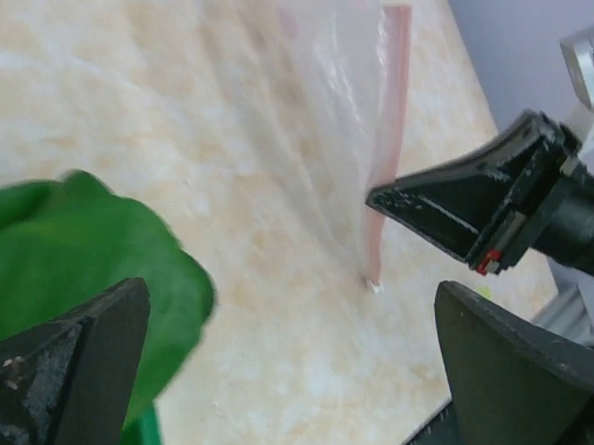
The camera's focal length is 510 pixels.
The bok choy near (41, 264) is at a depth of 0.18 m.
Judging by eye, the surface at (582, 173) is 0.29 m from the camera.
Between the surface at (550, 387) and the surface at (496, 366), the greater distance from the camera belongs to the surface at (496, 366).
Depth-wise, of the surface at (240, 230) and the surface at (447, 136), the nearer is the surface at (240, 230).
The distance between the lens and the surface at (246, 393) is 0.35 m.
The range from the camera to the surface at (147, 167) is 0.34 m.
